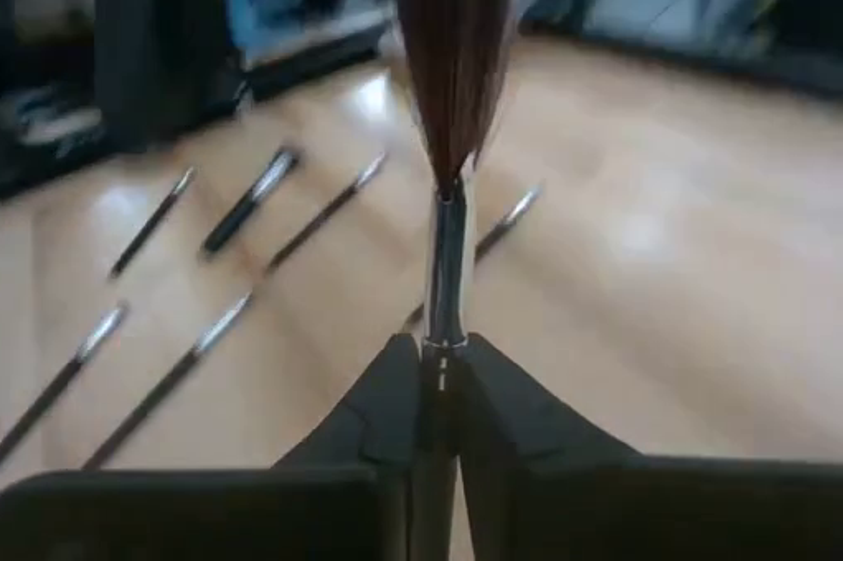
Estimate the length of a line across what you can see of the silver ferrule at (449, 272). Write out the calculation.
Physical size ≈ 3.0 cm
Edge pixels: (443, 347), (457, 180)
Apparent size = √((457 - 443)² + (347 - 180)²) = 168 px
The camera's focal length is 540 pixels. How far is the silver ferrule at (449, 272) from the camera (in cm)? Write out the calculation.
Distance from the camera = focal length · physical size / apparent size = 540 · 3.0 / 168 = 9.6 cm
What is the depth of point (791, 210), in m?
0.296
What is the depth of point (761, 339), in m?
0.236
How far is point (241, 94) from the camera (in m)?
0.546
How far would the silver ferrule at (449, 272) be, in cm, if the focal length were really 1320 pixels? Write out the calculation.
Distance from the camera = focal length · physical size / apparent size = 1320 · 3.0 / 168 = 23.6 cm
